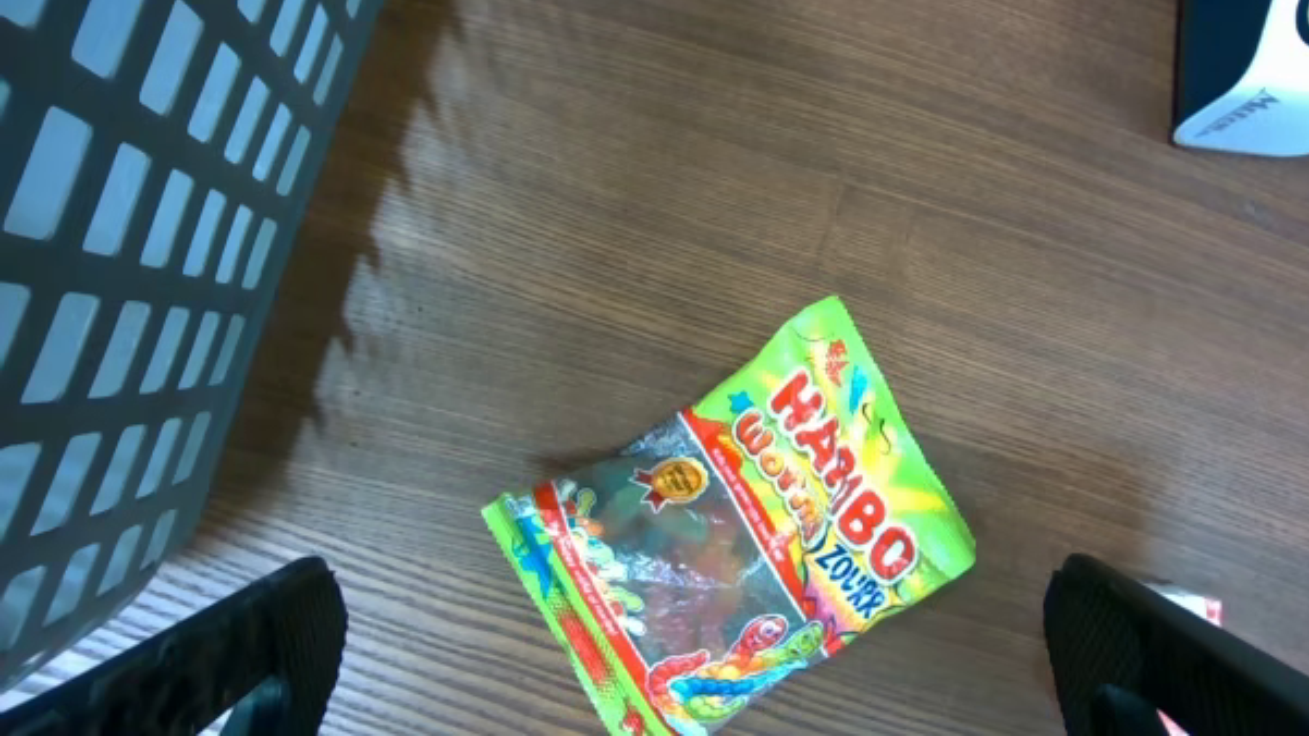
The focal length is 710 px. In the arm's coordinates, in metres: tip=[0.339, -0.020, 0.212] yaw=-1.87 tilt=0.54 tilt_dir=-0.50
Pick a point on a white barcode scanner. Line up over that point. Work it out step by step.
White barcode scanner: pixel (1286, 35)
Where the gripper would land: (637, 462)
Gap right in the image: about 0.270 m
Gap up in the image: about 0.183 m
Image right, in the arm's axes = (cos(yaw), sin(yaw)) = (cos(-1.87), sin(-1.87)) = (-0.295, -0.956)
Image up, in the arm's axes = (-sin(yaw), cos(yaw)) = (0.956, -0.295)
Move = gap right * image right + gap up * image up = 0.270 * (-0.295, -0.956) + 0.183 * (0.956, -0.295) = (0.095, -0.312) m
Target = tip + move = (0.339, -0.020) + (0.095, -0.312) = (0.434, -0.332) m
Distance to move = sqrt(0.095^2 + (-0.312)^2) = 0.326 m
Lined up before the move (within 0.02 m)? 0.326 >= 0.02, so no
